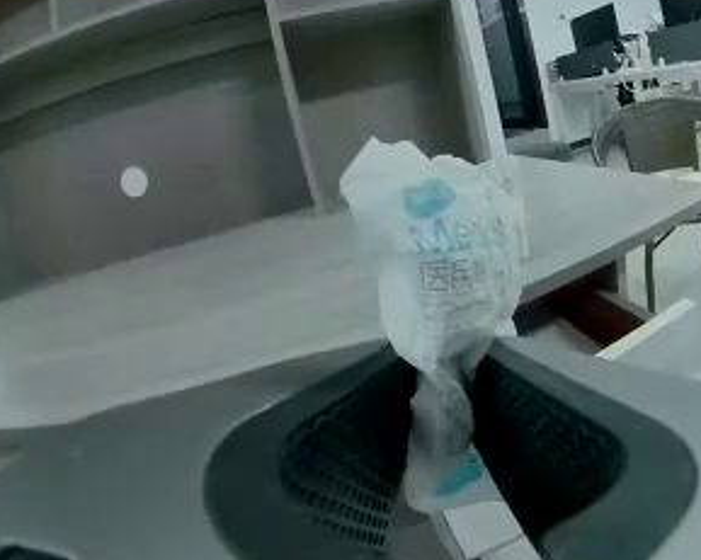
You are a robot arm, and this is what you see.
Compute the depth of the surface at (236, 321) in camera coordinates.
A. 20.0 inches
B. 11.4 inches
B

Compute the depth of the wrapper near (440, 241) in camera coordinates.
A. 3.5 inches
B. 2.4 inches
A

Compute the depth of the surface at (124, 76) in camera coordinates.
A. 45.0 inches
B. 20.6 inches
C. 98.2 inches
B

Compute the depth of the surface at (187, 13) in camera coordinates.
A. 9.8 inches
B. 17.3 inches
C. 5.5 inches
B

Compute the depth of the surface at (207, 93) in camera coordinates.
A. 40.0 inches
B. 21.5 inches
B

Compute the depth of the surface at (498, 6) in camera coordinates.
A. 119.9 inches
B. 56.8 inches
A

